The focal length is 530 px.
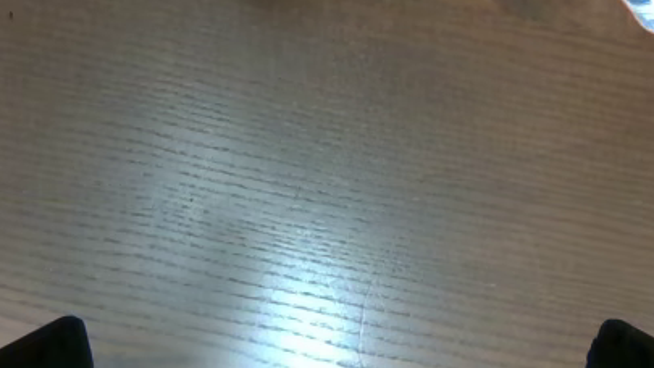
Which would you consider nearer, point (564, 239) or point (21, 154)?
point (21, 154)

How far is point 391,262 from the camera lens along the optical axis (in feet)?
0.801

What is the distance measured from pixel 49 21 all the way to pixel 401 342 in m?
0.210

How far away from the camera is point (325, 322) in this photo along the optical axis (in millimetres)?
254

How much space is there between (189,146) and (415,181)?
0.098m

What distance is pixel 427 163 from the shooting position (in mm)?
228

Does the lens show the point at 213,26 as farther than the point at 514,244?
No

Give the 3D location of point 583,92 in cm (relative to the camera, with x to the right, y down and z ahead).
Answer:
(11.0, -3.9, 22.0)

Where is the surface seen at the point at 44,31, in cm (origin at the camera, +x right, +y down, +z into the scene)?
(-11.0, -5.9, 20.2)

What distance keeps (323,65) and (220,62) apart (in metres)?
0.041

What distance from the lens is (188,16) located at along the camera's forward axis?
202mm

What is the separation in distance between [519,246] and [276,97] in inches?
5.16

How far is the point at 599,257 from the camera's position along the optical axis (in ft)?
0.815

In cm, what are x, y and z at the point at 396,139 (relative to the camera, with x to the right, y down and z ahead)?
(3.0, -1.9, 22.4)

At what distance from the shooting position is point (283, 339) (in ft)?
0.840

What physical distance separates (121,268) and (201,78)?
9.5cm

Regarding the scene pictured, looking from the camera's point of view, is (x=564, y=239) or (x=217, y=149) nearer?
(x=217, y=149)

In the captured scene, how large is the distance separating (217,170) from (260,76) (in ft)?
0.146

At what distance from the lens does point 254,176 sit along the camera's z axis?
22.7 cm

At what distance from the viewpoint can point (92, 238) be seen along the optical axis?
23.3 centimetres

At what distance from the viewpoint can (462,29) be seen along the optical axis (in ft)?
0.685
